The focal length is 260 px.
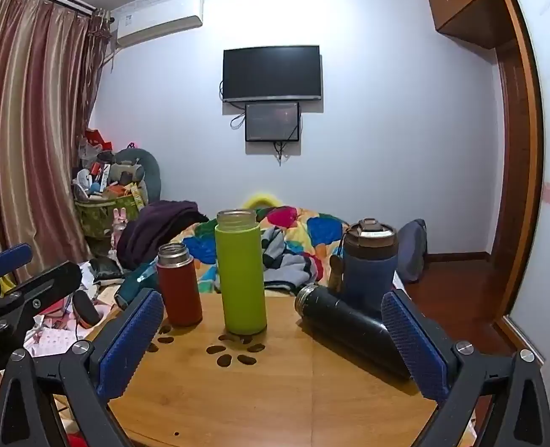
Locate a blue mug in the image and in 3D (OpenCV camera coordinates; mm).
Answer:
(369,261), at (126, 51, 329)

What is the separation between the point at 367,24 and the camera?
5.059 ft

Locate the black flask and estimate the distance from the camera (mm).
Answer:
[350, 329], 306 mm

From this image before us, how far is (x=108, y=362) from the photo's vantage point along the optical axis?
61mm

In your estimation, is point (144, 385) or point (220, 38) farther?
point (220, 38)

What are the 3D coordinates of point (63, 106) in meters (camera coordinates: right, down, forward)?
(-1.738, -0.960, 1.456)

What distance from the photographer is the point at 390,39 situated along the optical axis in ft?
5.105

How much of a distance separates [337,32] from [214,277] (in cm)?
195.9

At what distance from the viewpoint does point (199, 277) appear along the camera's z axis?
0.815 metres

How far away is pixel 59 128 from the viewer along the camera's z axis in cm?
143.1

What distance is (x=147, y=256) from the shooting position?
948mm

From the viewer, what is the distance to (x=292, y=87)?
1.717 m

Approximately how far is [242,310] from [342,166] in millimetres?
1731

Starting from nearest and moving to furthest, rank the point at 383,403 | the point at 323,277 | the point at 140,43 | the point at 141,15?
the point at 383,403
the point at 323,277
the point at 141,15
the point at 140,43

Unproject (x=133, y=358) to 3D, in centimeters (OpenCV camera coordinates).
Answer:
(-5.2, 5.0, 7.7)

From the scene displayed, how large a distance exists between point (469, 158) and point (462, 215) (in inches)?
19.84

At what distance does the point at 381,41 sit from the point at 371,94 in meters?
0.496

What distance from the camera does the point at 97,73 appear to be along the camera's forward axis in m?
1.736

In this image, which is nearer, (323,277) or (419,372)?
(419,372)
